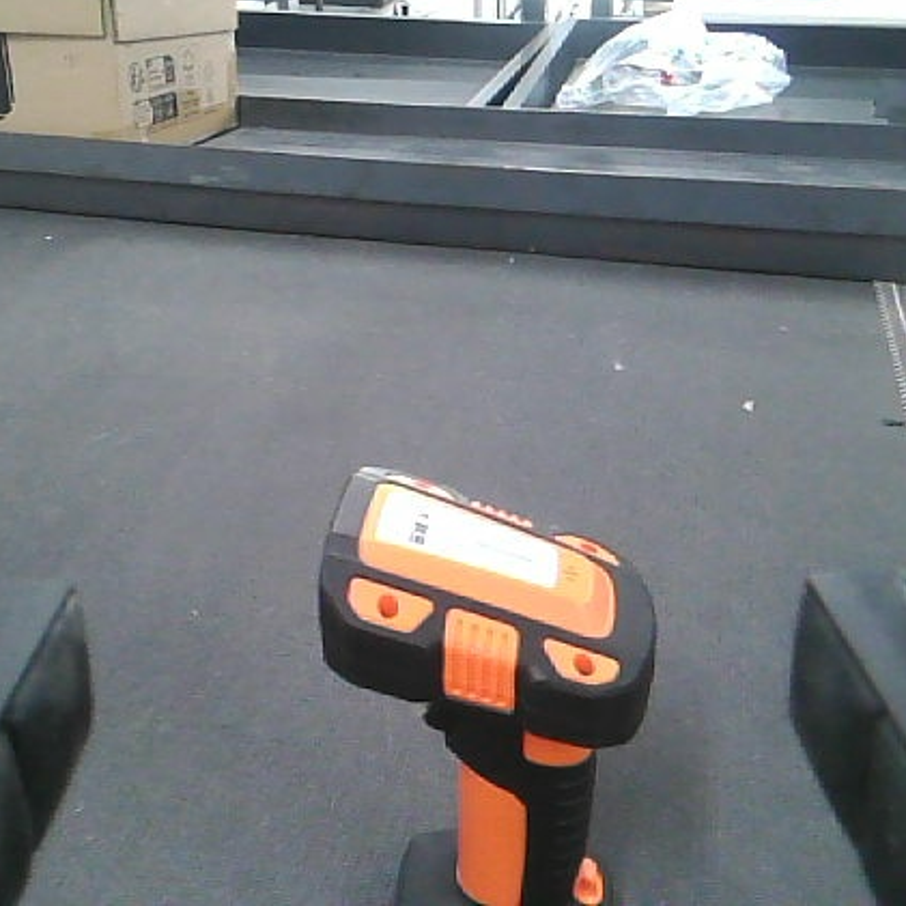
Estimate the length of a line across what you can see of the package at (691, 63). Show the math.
Physical size ~ 29.7 cm
Edges: (591, 58), (786, 69)
Size in pixels = sqrt((786 - 591)**2 + (69 - 58)**2) = 195 px
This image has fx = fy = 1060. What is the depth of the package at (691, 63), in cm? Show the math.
Distance = focal length * physical size / size in pixels = 1060 * 29.7 / 195 = 161.4 cm
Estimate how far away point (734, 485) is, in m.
0.636
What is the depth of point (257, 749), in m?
0.475
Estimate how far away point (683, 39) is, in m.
1.650
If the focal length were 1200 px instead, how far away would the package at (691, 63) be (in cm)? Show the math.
Distance = focal length * physical size / size in pixels = 1200 * 29.7 / 195 = 182.8 cm
